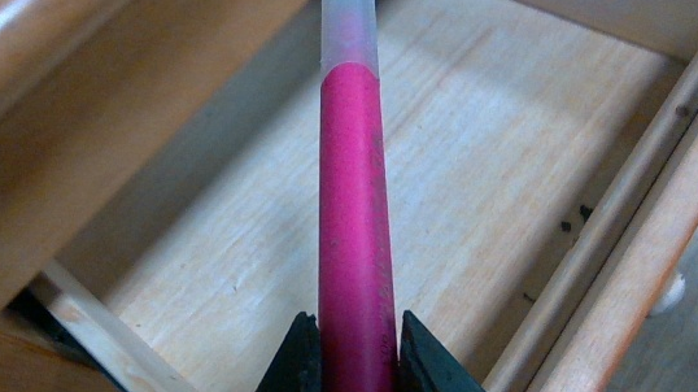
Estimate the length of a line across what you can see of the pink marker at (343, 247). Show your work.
Real size ≈ 1.5 cm
Endpoints: (319, 249), (389, 246)
Apparent size = √((389 - 319)² + (249 - 246)²) = 70 px
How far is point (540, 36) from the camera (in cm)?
34.1
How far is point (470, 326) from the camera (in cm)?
26.5
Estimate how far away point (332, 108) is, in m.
0.127
